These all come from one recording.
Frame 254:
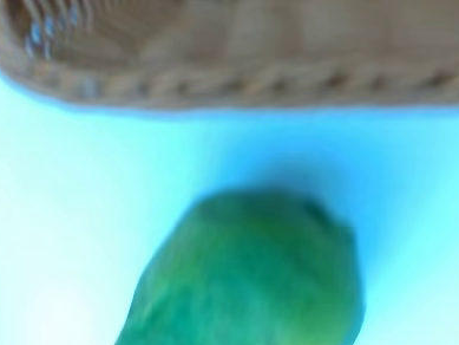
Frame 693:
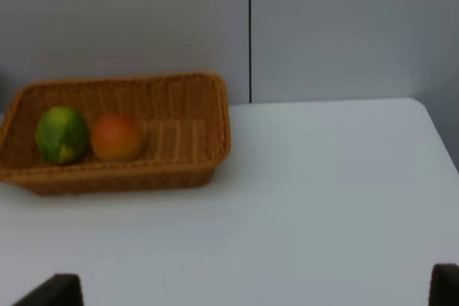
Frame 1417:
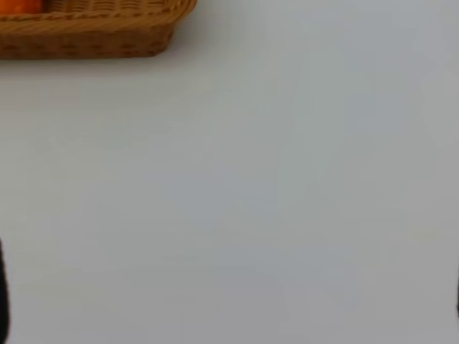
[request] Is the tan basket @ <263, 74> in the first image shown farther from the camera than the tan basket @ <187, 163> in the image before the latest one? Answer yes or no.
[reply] No.
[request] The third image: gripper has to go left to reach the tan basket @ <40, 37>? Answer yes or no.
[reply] Yes.
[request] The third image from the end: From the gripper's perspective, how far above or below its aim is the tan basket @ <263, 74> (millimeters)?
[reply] 19 mm up.
